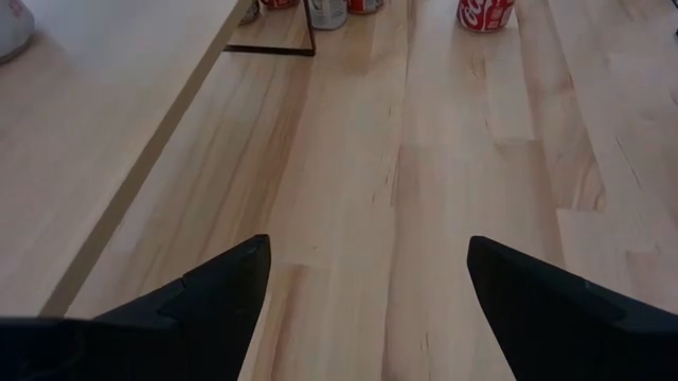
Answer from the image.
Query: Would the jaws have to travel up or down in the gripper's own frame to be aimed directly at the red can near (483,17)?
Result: The gripper should go up.
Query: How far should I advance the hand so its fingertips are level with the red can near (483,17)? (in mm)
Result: Roughly 368 millimeters ahead of the tips.
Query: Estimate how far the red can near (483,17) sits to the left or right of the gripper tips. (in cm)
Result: Around 16.2 centimeters to the right.
